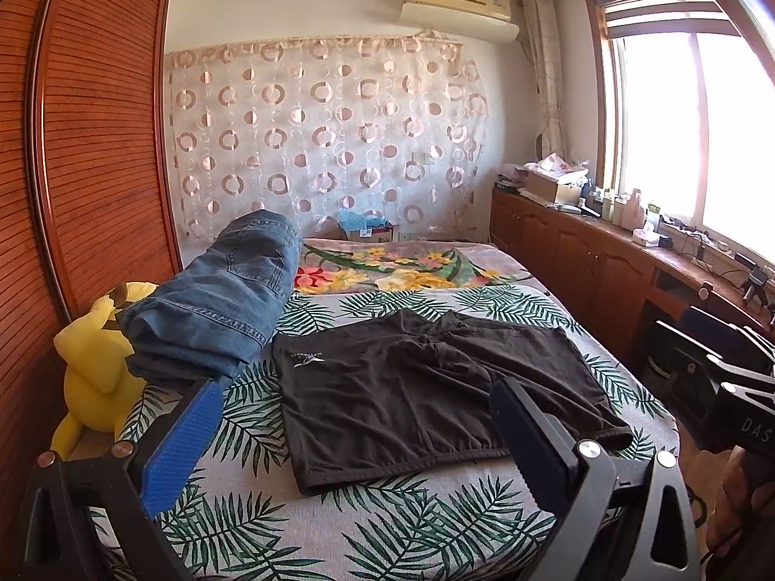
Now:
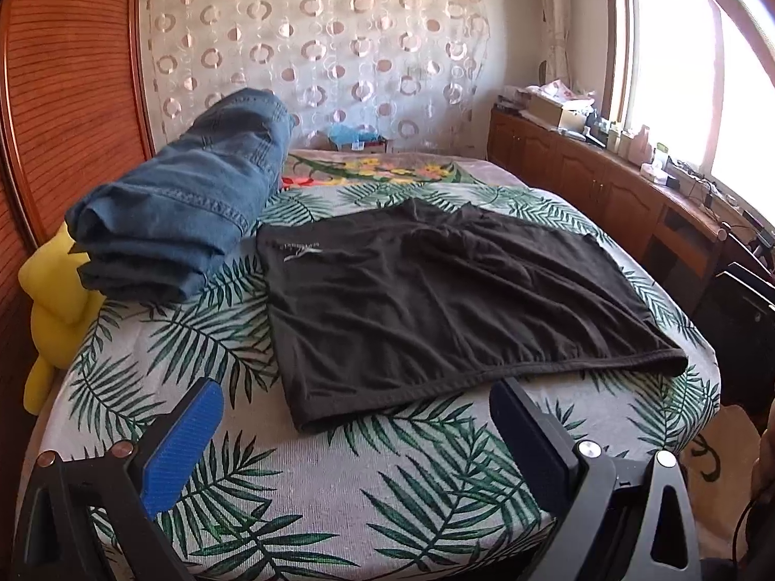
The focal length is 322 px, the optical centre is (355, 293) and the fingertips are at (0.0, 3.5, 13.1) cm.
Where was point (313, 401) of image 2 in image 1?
[312, 474]
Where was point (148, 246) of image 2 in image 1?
[189, 353]
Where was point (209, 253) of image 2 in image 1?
[237, 363]
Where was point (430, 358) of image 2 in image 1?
[398, 447]
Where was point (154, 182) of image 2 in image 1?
[193, 302]
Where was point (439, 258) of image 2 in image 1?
[415, 367]
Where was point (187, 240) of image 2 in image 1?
[220, 353]
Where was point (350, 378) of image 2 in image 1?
[339, 460]
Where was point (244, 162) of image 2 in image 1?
[263, 288]
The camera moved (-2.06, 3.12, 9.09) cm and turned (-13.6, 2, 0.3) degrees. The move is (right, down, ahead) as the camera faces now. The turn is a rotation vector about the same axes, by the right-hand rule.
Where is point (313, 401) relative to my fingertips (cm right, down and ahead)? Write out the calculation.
In image 1: (312, 474)
Lens distortion: too large to triangulate
Estimated depth ≈ 18.5 cm
Right of the camera ≈ -2.5 cm
Down from the camera ≈ 6.5 cm
Offset = (right, down, depth) − fingertips = (-2.5, 6.5, 18.5) − (0.0, 3.5, 13.1) = (-2.5, 3.0, 5.4) cm
Between the fingers? no
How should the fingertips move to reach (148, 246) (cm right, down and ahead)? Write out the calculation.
In image 1: (189, 353)
Lens distortion: too large to triangulate
Estimated depth ≈ 22.4 cm
Right of the camera ≈ -17.2 cm
Down from the camera ≈ -3.9 cm
Offset = (right, down, depth) − fingertips = (-17.2, -3.9, 22.4) − (0.0, 3.5, 13.1) = (-17.2, -7.4, 9.3) cm
Between the fingers? no
